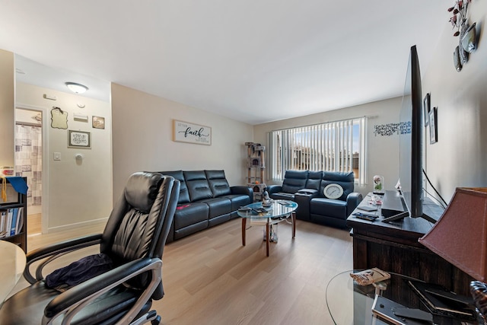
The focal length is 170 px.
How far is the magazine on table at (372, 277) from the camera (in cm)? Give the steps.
Opposite edges: (353, 280), (388, 273)
True size ≈ 19.6 cm
Size in the image = √((388 - 353)² + (280 - 273)²) = 36 px
Distance from the camera = focal length × true size / size in the image = 170 × 19.6 / 36 = 92.6 cm
